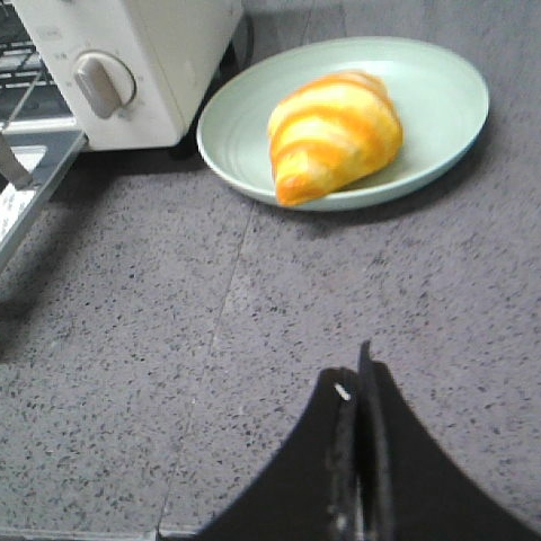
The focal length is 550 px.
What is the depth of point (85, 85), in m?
0.320
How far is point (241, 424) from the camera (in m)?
0.251
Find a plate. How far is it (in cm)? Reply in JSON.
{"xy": [436, 90], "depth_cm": 40.3}
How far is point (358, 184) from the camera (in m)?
0.343
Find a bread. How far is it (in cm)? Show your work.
Location: (334, 130)
Endpoints: (270, 158), (392, 107)
Size in pixels = √((392 − 270)² + (158 − 107)²) = 132 px
Physical size ≈ 7.7 cm
Distance = focal length × physical size / size in pixels = 550 × 7.7 / 132 = 32.1 cm
